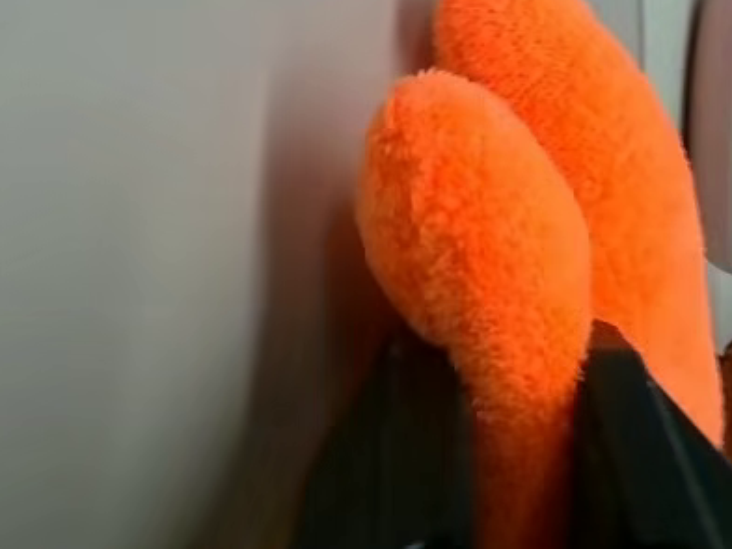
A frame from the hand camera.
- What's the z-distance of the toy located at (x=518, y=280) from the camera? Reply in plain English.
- Seen from the camera, the toy located at (x=518, y=280) lies at a depth of 7 centimetres.
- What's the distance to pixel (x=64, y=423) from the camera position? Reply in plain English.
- Looking through the camera, pixel (x=64, y=423) is about 6 centimetres away.
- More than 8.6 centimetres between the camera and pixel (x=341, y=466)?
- no
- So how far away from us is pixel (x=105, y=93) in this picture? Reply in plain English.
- From where the picture was taken, pixel (x=105, y=93) is about 7 centimetres away.
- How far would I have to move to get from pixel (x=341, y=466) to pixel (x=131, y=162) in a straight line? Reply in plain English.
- A straight line from pixel (x=341, y=466) to pixel (x=131, y=162) would be 3 centimetres long.
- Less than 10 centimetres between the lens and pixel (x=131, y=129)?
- yes
